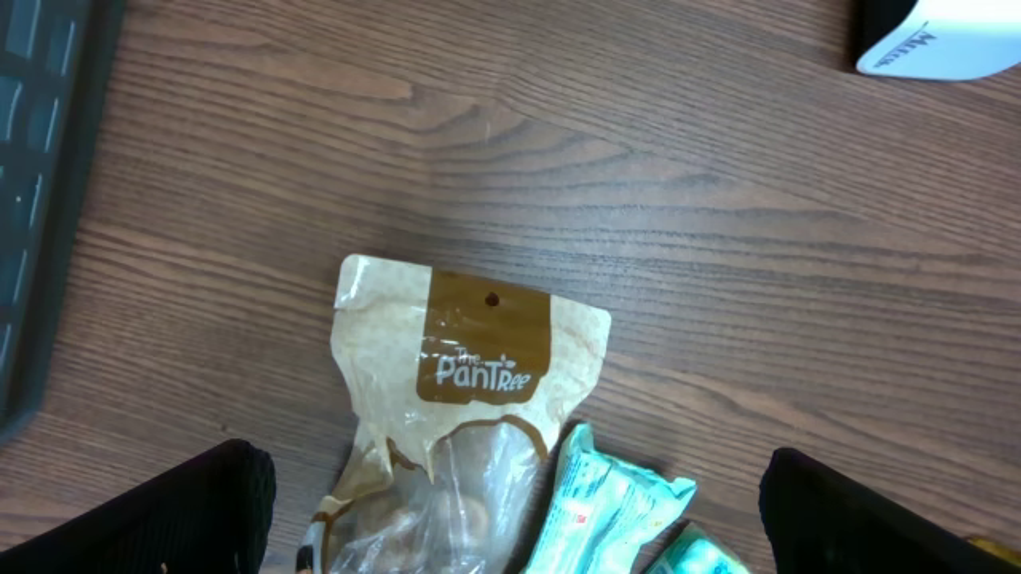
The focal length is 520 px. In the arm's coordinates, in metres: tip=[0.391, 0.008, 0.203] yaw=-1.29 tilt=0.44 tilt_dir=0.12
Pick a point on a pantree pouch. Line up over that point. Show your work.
Pantree pouch: pixel (469, 353)
Where the gripper would land: (485, 351)
Error right in the image ≈ -0.008 m
Error up in the image ≈ -0.001 m
Image right, in the arm's axes = (cos(yaw), sin(yaw)) = (cos(-1.29), sin(-1.29)) = (0.277, -0.961)
Image up, in the arm's axes = (-sin(yaw), cos(yaw)) = (0.961, 0.277)
Move = error right · image right + error up · image up = -0.008 · (0.277, -0.961) + (-0.001) · (0.961, 0.277) = (-0.003, 0.007) m
Goal = tip + move = (0.391, 0.008) + (-0.003, 0.007) = (0.388, 0.015) m
Distance to move = √((-0.003)² + 0.007²) = 0.008 m
Lined up already (within 0.02 m)? 0.008 < 0.02, so yes
